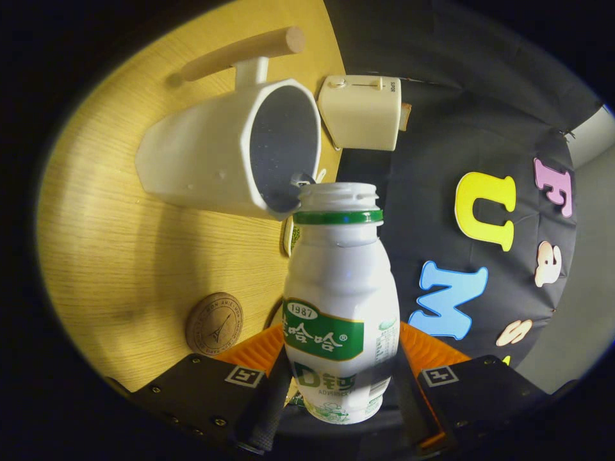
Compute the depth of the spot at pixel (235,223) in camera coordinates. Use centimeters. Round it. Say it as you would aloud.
Twenty-six centimetres
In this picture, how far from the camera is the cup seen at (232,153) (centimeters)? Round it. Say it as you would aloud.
Seven centimetres
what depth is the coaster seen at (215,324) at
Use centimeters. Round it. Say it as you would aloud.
Twenty-two centimetres
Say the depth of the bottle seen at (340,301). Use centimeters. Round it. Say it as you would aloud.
Eight centimetres
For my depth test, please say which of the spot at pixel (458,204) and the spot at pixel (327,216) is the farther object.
The spot at pixel (458,204)
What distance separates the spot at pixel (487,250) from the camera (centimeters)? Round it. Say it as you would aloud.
Fifty-eight centimetres
